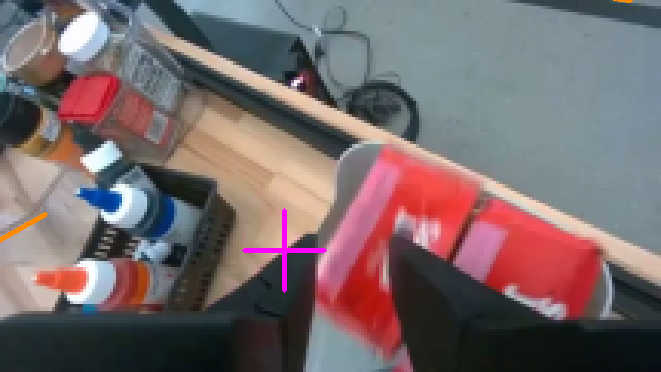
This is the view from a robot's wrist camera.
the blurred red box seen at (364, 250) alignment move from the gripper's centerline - Right 3 mm and down 9 mm.
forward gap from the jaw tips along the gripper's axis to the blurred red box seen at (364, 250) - 11 mm.
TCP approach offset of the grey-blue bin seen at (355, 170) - 91 mm.
